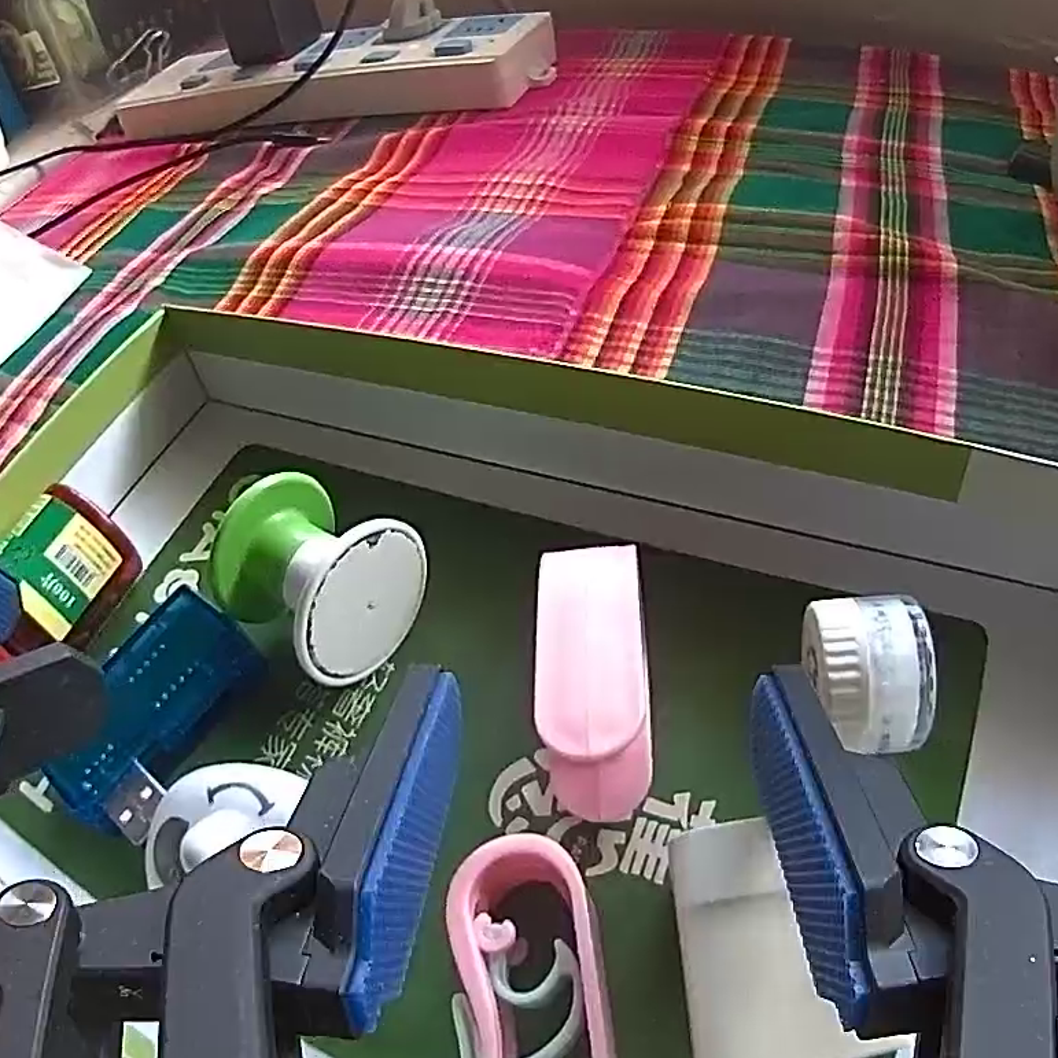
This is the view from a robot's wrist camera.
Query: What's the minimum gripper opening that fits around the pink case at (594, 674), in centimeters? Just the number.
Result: 1.9
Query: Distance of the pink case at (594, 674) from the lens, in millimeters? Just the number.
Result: 132
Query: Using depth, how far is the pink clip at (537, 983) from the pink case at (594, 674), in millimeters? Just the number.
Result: 51
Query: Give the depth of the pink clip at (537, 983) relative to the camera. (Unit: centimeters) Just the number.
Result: 11.4
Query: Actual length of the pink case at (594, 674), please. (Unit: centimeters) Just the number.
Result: 4.9
